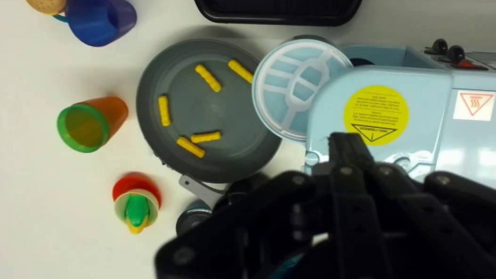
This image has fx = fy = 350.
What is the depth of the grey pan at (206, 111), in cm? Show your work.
True size ≈ 25.2 cm
Edge pixels: (184, 41), (224, 182)
Size in pixels = √((224 − 184)² + (182 − 41)²) = 147 px
Distance = focal length × true size / size in pixels = 350 × 25.2 / 147 = 60.0 cm
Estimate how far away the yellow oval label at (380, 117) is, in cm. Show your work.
True size ≈ 6.5 cm
Edge pixels: (351, 96), (402, 132)
Size in pixels = √((402 − 351)² + (132 − 96)²) = 62 px
Distance = focal length × true size / size in pixels = 350 × 6.5 / 62 = 36.7 cm
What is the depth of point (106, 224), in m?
0.725
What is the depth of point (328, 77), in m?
0.396
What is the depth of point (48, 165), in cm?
68.9
